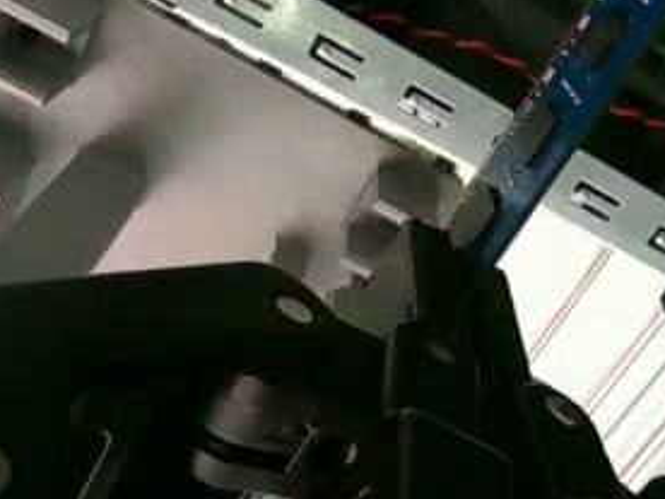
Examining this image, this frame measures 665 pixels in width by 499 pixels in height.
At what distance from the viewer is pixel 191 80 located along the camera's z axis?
38.2 centimetres

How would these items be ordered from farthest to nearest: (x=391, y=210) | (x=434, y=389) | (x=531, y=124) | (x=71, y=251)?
(x=391, y=210), (x=71, y=251), (x=531, y=124), (x=434, y=389)

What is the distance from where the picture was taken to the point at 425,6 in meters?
0.22

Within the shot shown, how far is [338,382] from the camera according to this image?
116mm

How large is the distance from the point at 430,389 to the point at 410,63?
110mm

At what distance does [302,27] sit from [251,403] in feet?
0.38

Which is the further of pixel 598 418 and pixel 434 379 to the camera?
pixel 598 418

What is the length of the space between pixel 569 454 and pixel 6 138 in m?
0.33

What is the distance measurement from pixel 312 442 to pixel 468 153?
4.56 inches

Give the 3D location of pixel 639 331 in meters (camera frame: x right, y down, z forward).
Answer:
(0.136, 0.036, 0.415)

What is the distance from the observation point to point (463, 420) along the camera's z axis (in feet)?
0.36

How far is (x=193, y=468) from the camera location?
110 mm

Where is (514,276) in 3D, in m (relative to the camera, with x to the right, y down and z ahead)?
(0.078, 0.012, 0.408)

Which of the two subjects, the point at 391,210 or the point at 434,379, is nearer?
the point at 434,379

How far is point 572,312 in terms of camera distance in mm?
414

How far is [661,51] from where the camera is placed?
0.35 m

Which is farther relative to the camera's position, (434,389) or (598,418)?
(598,418)

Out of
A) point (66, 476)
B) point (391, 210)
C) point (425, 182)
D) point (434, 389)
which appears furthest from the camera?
point (425, 182)

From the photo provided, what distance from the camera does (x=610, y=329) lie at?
1.364ft

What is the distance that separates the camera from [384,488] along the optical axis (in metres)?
0.09

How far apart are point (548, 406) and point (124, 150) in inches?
11.62

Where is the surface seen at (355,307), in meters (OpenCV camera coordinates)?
(0.003, 0.008, 0.137)
